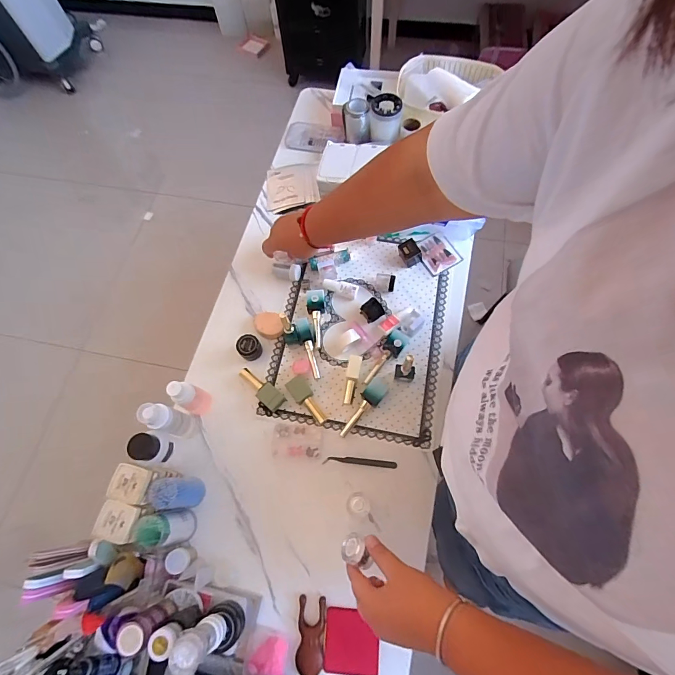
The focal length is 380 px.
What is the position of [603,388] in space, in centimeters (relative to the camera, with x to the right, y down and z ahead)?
(14.9, 2.9, 21.6)

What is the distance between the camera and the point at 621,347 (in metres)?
0.210

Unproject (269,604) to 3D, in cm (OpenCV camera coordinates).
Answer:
(-9.4, 37.3, 53.6)

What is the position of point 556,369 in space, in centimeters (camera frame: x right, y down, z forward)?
(13.7, 2.0, 24.0)

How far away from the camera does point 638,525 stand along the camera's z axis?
186 mm

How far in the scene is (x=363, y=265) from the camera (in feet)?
2.401

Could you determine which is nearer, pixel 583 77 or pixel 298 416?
pixel 583 77

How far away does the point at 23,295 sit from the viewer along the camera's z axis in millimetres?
1883

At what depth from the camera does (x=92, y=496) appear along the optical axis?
1.596 metres

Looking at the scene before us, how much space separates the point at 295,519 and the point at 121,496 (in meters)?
0.242

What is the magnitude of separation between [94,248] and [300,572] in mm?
1882

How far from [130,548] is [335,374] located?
0.373 m

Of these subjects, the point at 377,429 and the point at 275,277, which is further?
the point at 275,277

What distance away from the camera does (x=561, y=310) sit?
0.236m

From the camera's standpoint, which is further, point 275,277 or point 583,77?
point 275,277

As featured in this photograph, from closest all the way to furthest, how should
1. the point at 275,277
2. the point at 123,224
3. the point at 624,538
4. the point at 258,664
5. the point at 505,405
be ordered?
the point at 624,538 < the point at 505,405 < the point at 258,664 < the point at 275,277 < the point at 123,224

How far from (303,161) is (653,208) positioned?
29.22 inches

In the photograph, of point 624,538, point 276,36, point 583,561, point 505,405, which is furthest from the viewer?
point 276,36

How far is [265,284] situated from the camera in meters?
0.728

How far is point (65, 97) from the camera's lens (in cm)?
199.2

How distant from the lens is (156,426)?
520 mm

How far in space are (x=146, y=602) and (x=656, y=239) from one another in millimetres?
644

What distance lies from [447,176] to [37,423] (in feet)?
7.168
